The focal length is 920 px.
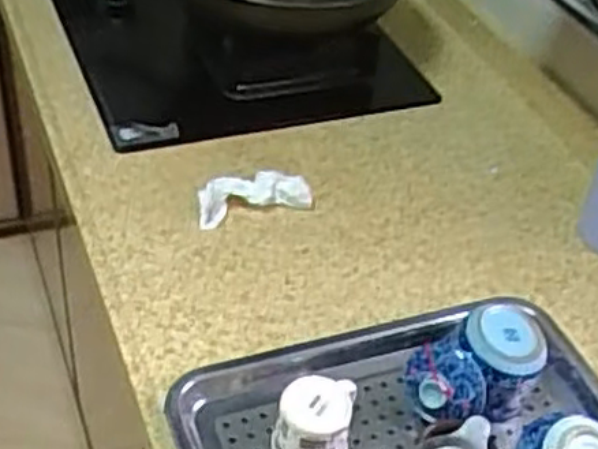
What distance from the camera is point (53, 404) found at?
1.739 metres

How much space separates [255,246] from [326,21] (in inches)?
11.28

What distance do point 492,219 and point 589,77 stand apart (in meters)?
0.205

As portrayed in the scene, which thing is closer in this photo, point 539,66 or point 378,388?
point 378,388

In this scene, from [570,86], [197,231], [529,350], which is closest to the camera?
[529,350]

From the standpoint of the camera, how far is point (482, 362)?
2.369 feet

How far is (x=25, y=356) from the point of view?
180.4 centimetres

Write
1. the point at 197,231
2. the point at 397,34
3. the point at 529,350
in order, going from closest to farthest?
the point at 529,350 < the point at 197,231 < the point at 397,34

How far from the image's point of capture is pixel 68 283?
6.231 feet

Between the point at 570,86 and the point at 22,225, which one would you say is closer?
the point at 570,86

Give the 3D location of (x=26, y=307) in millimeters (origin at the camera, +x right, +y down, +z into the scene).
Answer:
(-550, 168, 1873)

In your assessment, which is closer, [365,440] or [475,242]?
[365,440]

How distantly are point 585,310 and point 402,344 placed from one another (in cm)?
22.4

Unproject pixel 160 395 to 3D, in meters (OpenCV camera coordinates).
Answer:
(-0.116, 0.143, 0.774)

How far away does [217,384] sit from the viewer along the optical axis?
2.437 feet

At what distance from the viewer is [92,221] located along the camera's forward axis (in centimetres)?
94.0

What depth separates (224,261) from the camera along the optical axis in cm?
91.4

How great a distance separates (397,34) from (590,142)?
0.302 m

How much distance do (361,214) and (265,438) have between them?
32.0cm

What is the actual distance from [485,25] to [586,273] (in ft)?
1.481

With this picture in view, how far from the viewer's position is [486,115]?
111.9 cm

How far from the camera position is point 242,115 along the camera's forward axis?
1.141 meters

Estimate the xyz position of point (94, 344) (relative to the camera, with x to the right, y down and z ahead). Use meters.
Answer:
(-0.404, 0.238, 1.832)
